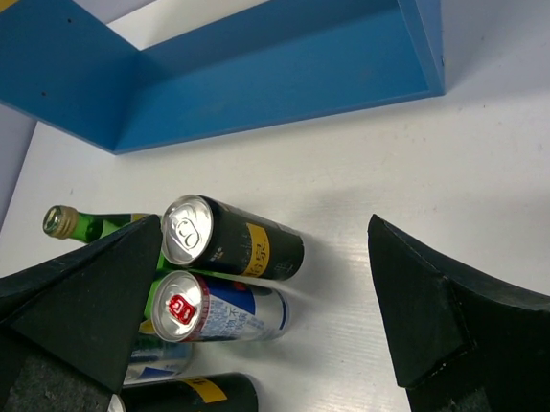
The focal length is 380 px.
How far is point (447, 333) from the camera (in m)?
0.078
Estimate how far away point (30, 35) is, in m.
0.508
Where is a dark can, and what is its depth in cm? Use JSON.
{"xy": [212, 235], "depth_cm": 27.1}
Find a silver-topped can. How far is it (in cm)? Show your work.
Pixel: (196, 309)
Opposite edges: (220, 279), (220, 340)
Size in pixels = 340 - 279 = 61 px
Actual size: about 4.8 cm
Depth = focal length * actual size / size in pixels = 380 * 4.8 / 61 = 29.9 cm
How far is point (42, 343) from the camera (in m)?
0.076
